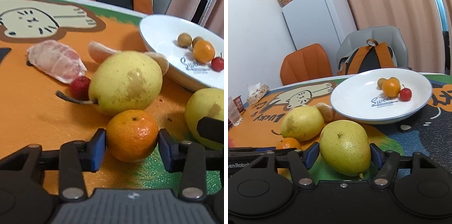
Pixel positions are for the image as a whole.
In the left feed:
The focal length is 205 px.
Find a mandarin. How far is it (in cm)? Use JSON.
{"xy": [132, 139], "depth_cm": 13.2}
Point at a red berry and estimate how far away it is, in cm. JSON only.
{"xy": [79, 87], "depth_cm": 19.9}
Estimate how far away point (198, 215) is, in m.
0.049
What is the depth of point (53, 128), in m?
0.174
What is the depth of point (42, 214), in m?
0.047
